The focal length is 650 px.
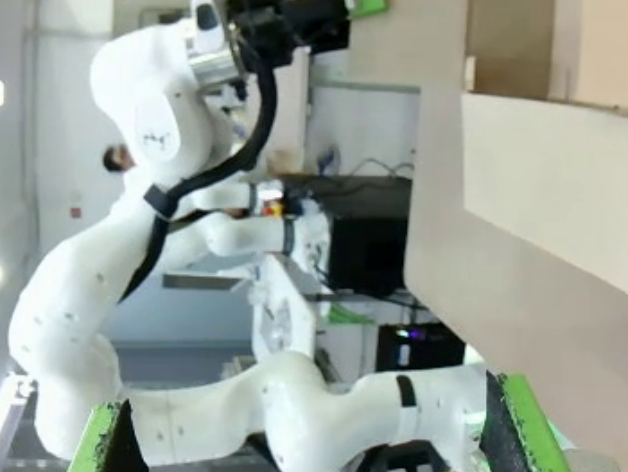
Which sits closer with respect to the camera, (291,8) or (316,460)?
(291,8)

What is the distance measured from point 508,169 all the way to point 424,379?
48.8cm

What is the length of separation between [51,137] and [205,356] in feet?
8.788

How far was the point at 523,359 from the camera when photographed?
0.730 m

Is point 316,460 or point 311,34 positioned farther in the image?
point 316,460

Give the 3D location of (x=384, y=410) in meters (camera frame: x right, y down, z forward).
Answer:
(0.104, 0.251, 0.922)

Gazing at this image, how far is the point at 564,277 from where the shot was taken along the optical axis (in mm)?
657

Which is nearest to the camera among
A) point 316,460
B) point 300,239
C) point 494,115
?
point 494,115

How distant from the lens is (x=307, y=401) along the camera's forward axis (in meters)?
0.900

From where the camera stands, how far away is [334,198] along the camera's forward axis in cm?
234.6

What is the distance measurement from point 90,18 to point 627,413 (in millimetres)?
6475

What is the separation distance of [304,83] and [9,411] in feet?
14.587

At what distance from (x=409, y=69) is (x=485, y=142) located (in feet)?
0.372

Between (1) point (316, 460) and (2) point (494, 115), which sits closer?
(2) point (494, 115)

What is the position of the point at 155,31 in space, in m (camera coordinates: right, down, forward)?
(-0.174, -0.227, 0.687)

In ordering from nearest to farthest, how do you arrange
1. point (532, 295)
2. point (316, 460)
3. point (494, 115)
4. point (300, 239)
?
point (494, 115) < point (532, 295) < point (316, 460) < point (300, 239)

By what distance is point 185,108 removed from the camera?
701mm

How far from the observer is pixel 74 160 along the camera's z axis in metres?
6.256

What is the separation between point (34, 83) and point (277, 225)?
4.858m

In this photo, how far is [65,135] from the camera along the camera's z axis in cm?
619.3

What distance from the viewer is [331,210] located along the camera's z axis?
7.082 feet

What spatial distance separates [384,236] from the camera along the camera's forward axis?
82.93 inches

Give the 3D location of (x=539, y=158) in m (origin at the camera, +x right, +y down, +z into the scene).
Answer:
(0.189, -0.065, 0.526)
